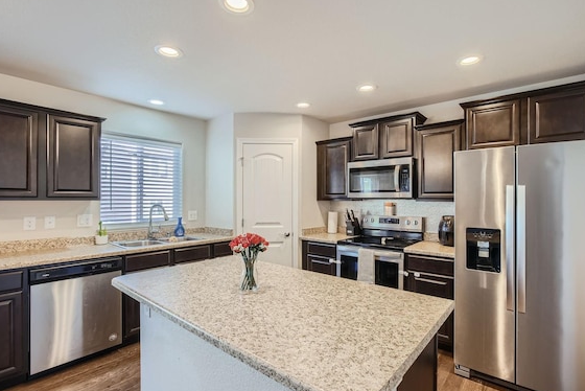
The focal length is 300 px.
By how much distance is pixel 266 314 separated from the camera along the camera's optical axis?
1274 millimetres

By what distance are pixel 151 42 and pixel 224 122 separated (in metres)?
1.88

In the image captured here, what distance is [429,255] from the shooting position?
270 cm

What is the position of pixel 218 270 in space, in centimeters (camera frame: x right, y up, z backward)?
(-50, -51, -204)

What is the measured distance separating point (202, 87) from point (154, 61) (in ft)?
1.94

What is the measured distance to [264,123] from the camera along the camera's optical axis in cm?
385

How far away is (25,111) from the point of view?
2.61 metres

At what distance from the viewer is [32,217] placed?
288cm

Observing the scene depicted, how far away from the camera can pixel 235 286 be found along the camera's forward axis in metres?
1.67

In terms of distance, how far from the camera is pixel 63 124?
2807 mm

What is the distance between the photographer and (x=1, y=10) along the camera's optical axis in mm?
1827

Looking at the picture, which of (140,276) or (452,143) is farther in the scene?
(452,143)

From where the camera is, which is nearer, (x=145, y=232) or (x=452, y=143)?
(x=452, y=143)

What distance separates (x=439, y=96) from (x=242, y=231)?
2.75 metres

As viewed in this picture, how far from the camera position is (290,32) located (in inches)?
78.2

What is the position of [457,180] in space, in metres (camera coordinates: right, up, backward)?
(1.37, 0.12, -2.41)

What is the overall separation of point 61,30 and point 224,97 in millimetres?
1474

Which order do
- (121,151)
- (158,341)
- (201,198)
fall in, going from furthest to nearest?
(201,198)
(121,151)
(158,341)

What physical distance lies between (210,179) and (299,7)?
2.85 m

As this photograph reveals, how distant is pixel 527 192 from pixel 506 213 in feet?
0.65

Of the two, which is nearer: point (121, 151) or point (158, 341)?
point (158, 341)

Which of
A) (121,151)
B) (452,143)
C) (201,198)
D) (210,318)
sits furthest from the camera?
(201,198)

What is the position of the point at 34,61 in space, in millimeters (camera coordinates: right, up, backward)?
(-2029, 1058, -2468)
